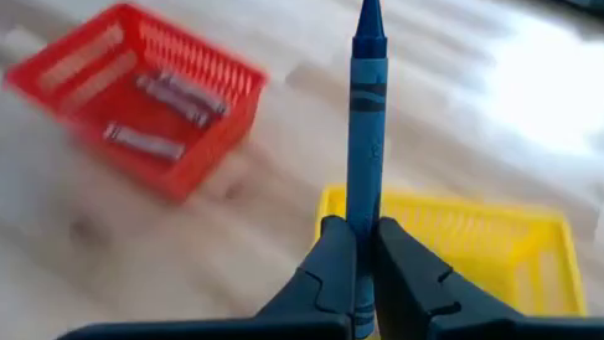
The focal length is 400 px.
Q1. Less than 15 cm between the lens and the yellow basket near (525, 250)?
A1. No.

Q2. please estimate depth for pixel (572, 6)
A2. 43.3 cm.

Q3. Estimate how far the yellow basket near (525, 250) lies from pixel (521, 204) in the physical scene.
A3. 6.1 cm.

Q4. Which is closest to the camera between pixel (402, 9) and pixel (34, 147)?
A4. Pixel (34, 147).

